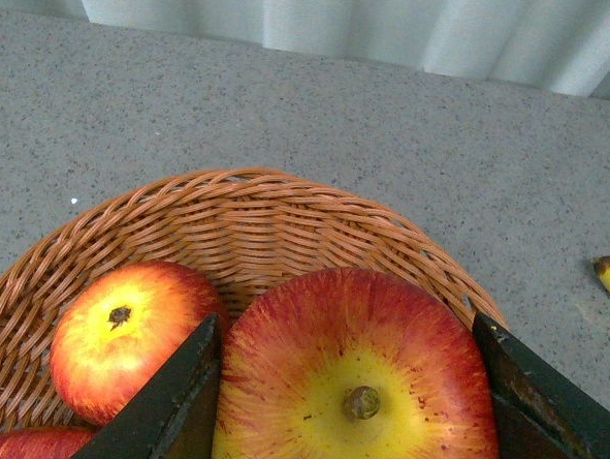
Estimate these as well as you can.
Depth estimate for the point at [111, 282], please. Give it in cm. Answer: 16.7 cm from the camera.
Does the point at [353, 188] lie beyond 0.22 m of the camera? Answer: Yes.
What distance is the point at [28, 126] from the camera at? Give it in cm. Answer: About 30.5 cm.
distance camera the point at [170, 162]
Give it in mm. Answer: About 296 mm from the camera.
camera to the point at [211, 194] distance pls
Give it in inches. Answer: It's roughly 8.2 in from the lens.
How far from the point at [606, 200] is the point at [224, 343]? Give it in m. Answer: It comes to 0.335 m.
